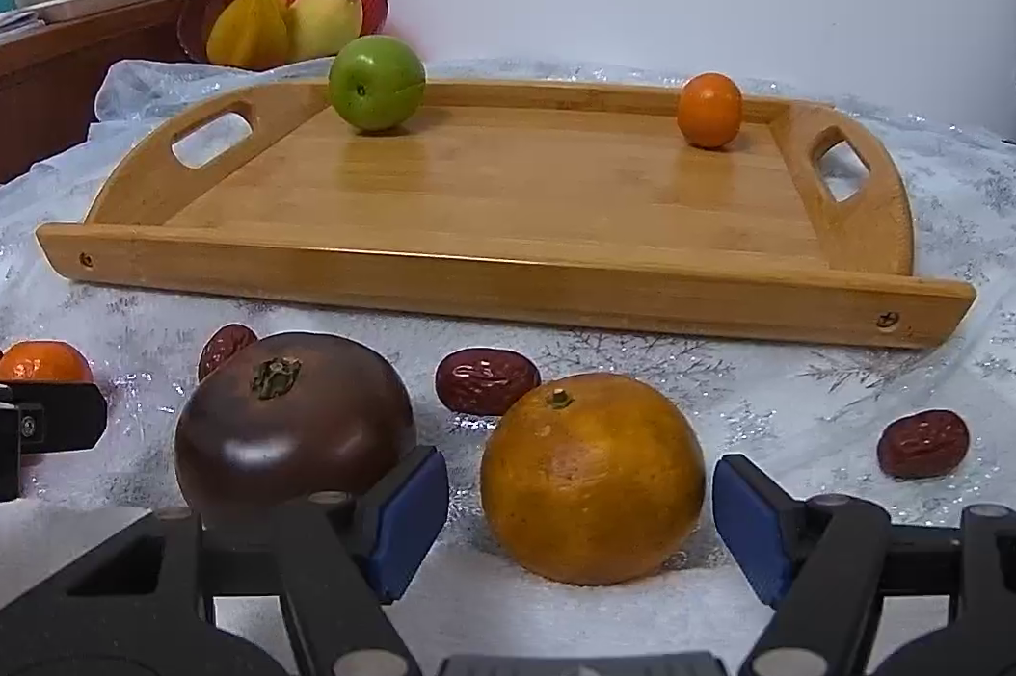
(1) Suppose a leash fixed at the camera lets a toy go as far as the small orange at (712, 99) at most. Could the toy get to the big orange at (594, 464)?
Solution: yes
(2) After img = np.flipud(img), which side of the apple at (375, 77) is the small orange at (712, 99) on, left or right?
Solution: right
(3) If the arm is centered on the apple at (375, 77) and needs to be centered on the small orange at (712, 99), does it move left or right in the camera view?
Solution: right
(4) With a depth crop keeping only points closer than some threshold, which of the small orange at (712, 99) or the big orange at (594, 464) could be kept while the other is removed?
Solution: the big orange
